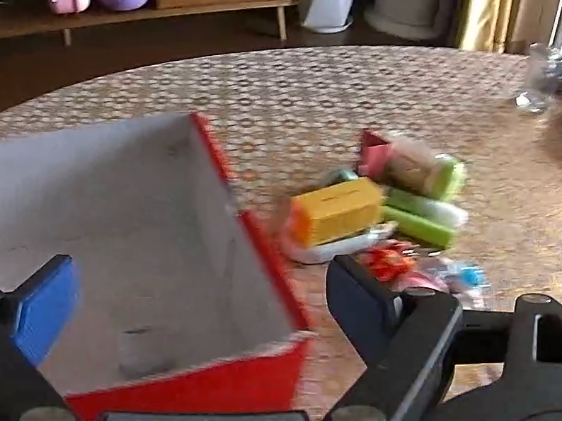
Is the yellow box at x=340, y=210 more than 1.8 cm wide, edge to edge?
Yes
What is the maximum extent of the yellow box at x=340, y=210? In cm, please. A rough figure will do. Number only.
8
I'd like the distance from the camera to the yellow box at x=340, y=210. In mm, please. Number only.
410
